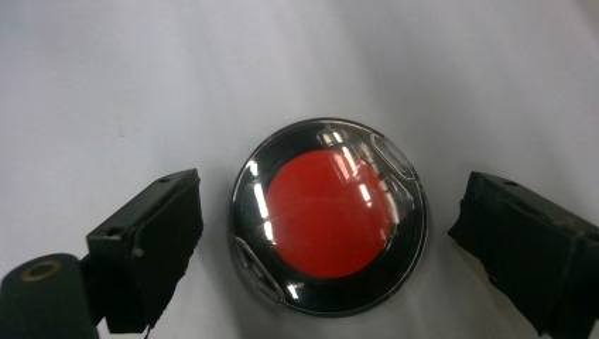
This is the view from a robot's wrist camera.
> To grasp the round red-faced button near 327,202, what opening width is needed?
Around 3.7cm, I'd say.
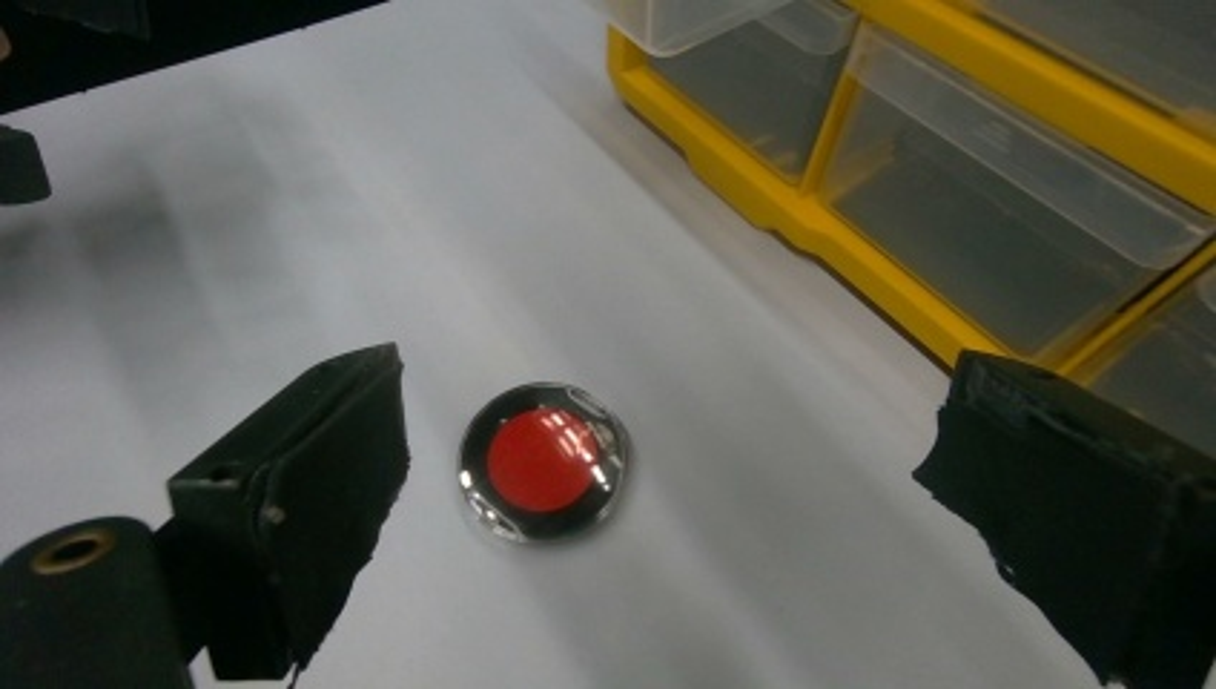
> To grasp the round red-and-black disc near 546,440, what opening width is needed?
Around 5.9cm, I'd say.
